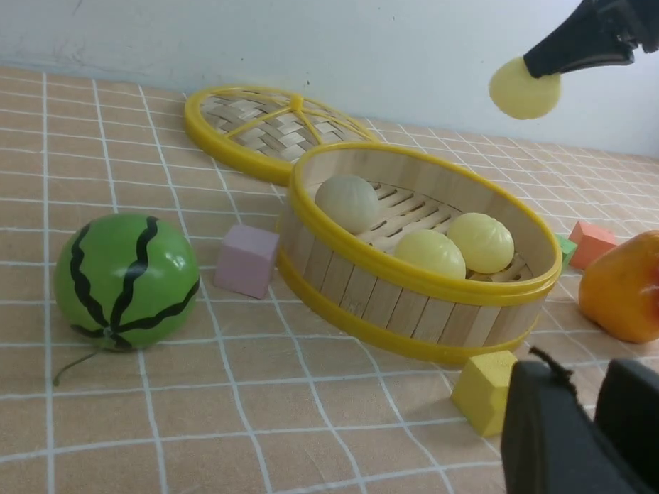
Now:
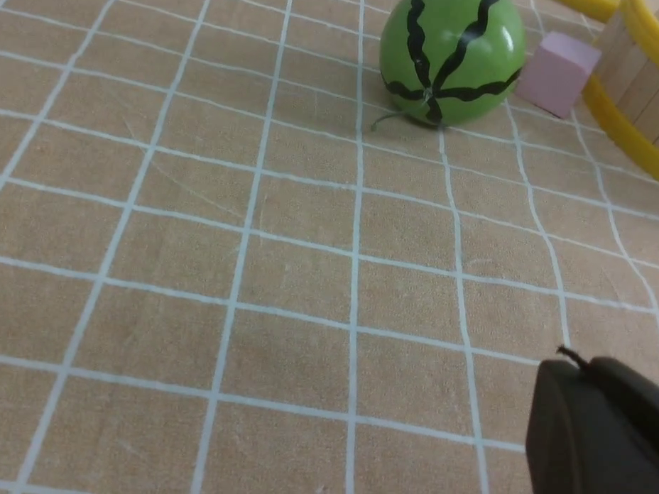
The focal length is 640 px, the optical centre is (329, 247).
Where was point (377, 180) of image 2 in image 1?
[70, 434]
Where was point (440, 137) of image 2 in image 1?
[140, 357]
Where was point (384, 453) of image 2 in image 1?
out of view
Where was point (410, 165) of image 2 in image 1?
[108, 402]
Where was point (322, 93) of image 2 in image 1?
[4, 347]
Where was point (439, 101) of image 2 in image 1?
[122, 335]
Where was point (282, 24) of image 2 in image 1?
out of view
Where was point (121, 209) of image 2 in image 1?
out of view
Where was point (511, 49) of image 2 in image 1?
[182, 268]
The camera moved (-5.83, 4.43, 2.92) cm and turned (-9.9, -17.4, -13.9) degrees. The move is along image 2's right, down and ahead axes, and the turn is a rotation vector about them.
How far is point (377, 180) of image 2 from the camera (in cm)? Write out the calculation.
Match in image 1: (70, 434)
Lens distortion: small
With the camera's turn undone = (70, 434) rotated by (9.9, 17.4, 13.9) degrees = (260, 271)
Parallax in x = 260 - 377 = -117 px
Pixels from centre = 260 - 329 = -69 px
Depth = (focal length × move right - pixels from centre × move ahead) / parallax = (640 × (-5.83) - (-69) × 2.92) / (-117) = (-3731.2 - (-201.48)) / (-117) = -3529.72 / (-117) = 30.2 cm
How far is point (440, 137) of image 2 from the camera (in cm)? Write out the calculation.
Match in image 1: (140, 357)
Lens distortion: small
With the camera's turn undone = (140, 357) rotated by (9.9, 17.4, 13.9) degrees = (333, 220)
Parallax in x = 333 - 440 = -107 px
Pixels from centre = 333 - 329 = 4 px
Depth = (focal length × move right - pixels from centre × move ahead) / parallax = (640 × (-5.83) - 4 × 2.92) / (-107) = (-3731.2 - 11.68) / (-107) = -3742.88 / (-107) = 35.0 cm
